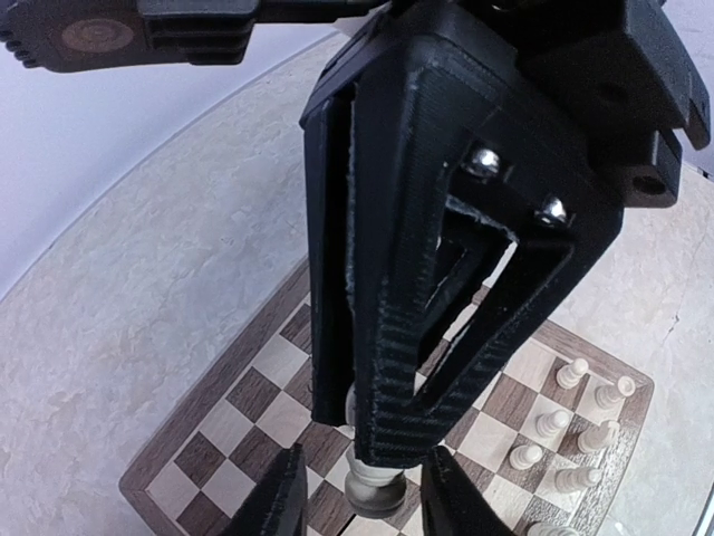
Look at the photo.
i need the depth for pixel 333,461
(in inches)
~8.9 inches
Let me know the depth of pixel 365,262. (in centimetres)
~6.3 centimetres
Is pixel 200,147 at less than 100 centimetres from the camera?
yes
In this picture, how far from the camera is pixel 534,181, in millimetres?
~64 millimetres
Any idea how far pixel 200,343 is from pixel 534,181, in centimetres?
~30.5 centimetres
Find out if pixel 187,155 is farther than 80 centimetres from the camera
no
